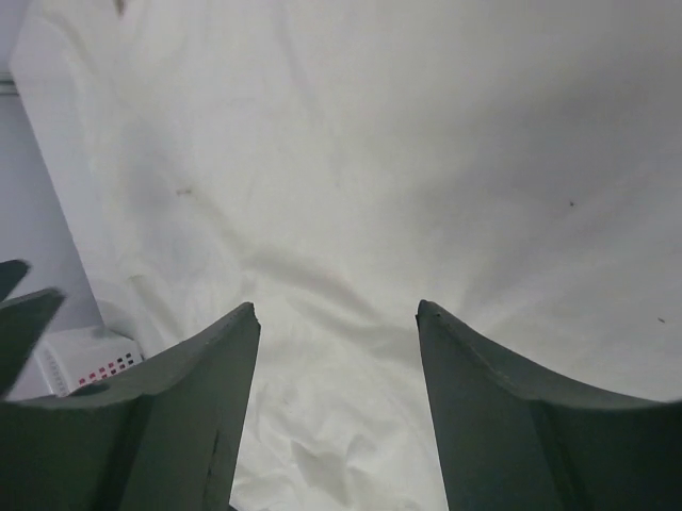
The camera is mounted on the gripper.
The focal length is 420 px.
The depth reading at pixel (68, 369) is 530 mm.
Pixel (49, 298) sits 285 mm from the camera.
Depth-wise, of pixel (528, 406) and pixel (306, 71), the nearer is pixel (528, 406).
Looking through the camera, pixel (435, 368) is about 124 mm away.
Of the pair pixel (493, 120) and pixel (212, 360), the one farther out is pixel (493, 120).
